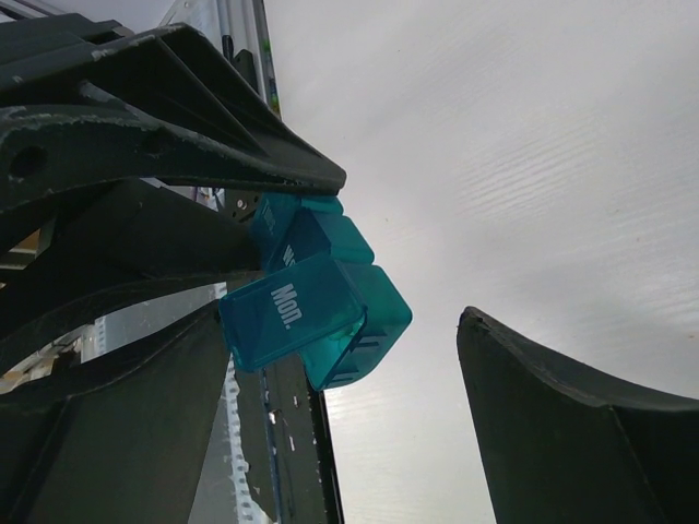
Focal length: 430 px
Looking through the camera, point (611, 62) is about 23.8 centimeters away.
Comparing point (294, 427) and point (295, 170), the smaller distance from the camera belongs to point (295, 170).
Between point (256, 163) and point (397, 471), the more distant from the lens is point (397, 471).
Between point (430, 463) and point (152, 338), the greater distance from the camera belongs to point (430, 463).
